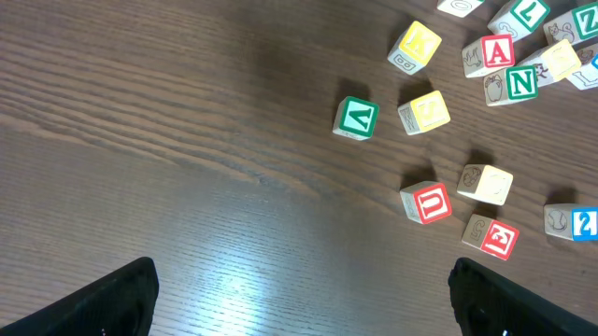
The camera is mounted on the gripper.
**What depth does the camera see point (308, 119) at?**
28.9 cm.

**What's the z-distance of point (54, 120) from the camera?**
27.1 cm.

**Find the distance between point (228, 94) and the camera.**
28.2 cm.

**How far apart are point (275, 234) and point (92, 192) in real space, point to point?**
17.1 cm.

